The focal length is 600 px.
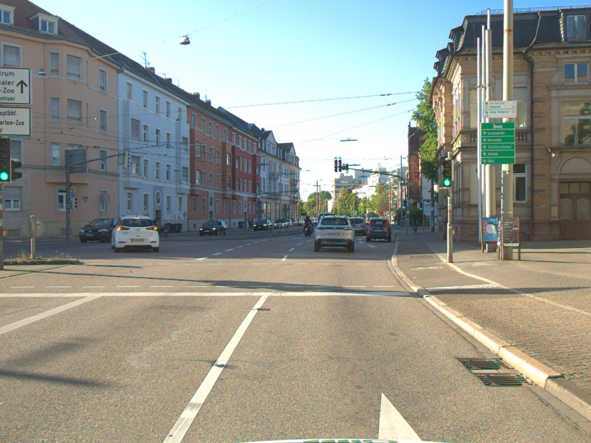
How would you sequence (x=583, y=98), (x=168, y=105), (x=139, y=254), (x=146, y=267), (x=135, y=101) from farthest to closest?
(x=168, y=105)
(x=135, y=101)
(x=583, y=98)
(x=139, y=254)
(x=146, y=267)

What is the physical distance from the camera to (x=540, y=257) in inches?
754

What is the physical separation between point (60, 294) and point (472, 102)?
27.2 metres

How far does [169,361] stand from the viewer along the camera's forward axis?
6.36m

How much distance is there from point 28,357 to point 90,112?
4794cm

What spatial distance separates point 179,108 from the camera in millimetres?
71304

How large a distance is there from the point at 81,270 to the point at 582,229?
26651mm

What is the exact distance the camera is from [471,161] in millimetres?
33027

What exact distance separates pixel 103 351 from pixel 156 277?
25.6 ft

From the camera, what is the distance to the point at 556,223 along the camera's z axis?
31510 mm

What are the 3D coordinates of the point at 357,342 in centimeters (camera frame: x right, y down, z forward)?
(77, 142, 733)

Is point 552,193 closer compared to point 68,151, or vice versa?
point 552,193

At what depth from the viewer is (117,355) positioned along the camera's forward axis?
6.58 m

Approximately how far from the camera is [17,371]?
233 inches

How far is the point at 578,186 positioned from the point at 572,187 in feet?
5.66

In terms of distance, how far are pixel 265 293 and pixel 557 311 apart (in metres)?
5.38

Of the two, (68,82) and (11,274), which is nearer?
(11,274)

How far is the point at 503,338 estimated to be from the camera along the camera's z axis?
7310 mm

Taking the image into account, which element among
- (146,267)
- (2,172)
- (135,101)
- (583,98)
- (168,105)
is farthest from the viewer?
(168,105)

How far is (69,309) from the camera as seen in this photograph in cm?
946

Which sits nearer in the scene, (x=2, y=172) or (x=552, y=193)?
(x=552, y=193)

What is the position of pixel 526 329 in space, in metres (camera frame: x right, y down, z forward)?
(3.02, 1.35, 7.70)

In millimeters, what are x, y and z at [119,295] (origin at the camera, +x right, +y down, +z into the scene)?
(-3263, 1314, 11197)
